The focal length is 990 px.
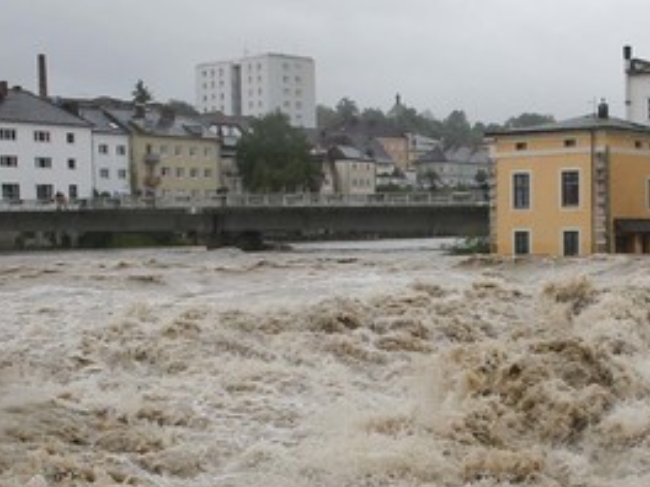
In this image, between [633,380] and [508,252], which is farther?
[508,252]

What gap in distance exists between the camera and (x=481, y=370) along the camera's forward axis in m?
11.8

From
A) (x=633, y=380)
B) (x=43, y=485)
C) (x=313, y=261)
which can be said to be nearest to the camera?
(x=43, y=485)

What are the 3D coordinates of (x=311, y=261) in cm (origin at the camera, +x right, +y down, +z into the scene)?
(-43, 62, 3351)

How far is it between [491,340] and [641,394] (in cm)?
279

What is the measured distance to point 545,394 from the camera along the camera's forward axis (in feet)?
36.8

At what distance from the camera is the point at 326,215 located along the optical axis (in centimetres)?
4674

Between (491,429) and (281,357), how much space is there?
3594 millimetres

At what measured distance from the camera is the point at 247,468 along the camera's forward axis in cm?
908

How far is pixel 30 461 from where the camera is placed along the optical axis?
27.6ft

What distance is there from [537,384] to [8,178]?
57095mm

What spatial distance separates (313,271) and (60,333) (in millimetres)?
13998

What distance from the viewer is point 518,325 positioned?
1588 cm

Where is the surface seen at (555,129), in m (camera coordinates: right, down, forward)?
(9.13, -4.53, 38.78)

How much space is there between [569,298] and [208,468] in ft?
35.5

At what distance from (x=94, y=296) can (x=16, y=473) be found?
12532 mm

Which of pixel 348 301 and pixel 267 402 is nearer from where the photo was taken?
pixel 267 402

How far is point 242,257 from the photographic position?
3855cm

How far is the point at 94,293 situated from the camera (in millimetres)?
21098

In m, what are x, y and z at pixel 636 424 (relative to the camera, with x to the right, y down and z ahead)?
(3.38, 1.96, 10.66)

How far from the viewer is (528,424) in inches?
418

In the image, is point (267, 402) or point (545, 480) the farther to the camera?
point (267, 402)

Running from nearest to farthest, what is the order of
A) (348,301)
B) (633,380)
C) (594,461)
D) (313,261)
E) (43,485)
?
(43,485) → (594,461) → (633,380) → (348,301) → (313,261)
